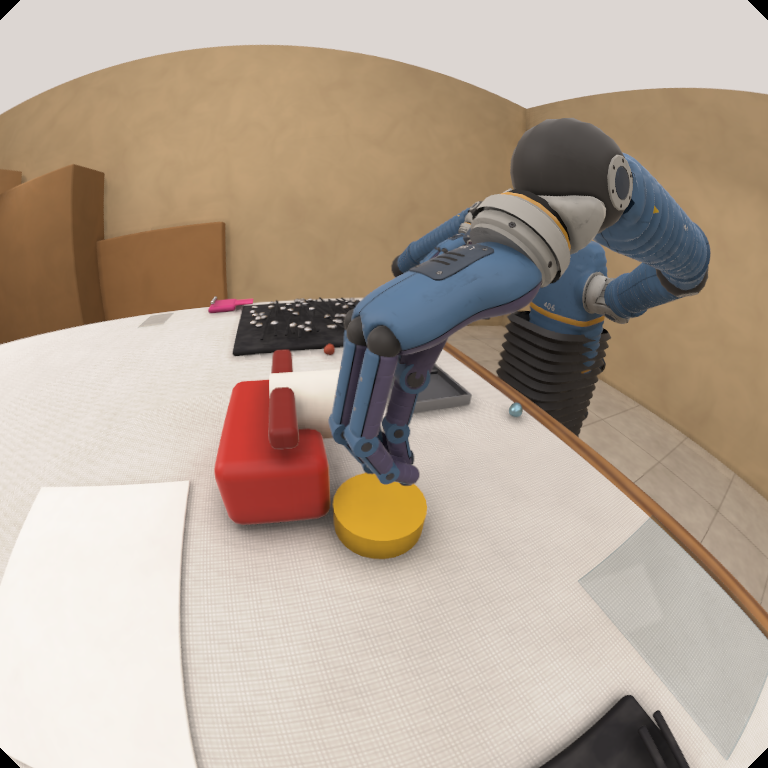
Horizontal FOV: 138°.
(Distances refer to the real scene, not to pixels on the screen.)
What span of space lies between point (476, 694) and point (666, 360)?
10.311 feet

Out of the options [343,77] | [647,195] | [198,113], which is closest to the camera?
[647,195]

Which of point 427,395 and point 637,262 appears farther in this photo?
point 637,262

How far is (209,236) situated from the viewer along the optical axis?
2328 millimetres

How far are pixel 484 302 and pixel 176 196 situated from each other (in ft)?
11.02

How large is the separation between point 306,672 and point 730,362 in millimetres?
3140

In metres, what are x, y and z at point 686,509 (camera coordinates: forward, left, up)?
(1.186, -1.811, -0.751)

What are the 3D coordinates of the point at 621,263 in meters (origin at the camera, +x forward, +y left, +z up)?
(2.367, -2.332, 1.183)

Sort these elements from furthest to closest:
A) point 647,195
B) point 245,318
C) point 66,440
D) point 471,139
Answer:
point 471,139
point 245,318
point 66,440
point 647,195

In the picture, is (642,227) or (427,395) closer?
(642,227)

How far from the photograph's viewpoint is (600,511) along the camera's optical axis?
1.252 ft

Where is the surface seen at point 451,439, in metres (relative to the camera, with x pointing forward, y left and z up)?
(0.540, -0.117, -0.096)

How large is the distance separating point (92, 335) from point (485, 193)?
4.00 m

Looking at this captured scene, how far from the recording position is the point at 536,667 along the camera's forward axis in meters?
0.20

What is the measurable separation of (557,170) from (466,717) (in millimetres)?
410

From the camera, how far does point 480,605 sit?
26.9 cm

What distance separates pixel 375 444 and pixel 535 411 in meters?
0.70

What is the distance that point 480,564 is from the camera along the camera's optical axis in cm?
31.7

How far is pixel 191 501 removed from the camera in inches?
14.04

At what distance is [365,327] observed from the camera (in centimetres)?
15.4

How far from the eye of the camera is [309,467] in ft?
1.05

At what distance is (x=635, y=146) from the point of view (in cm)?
177.0
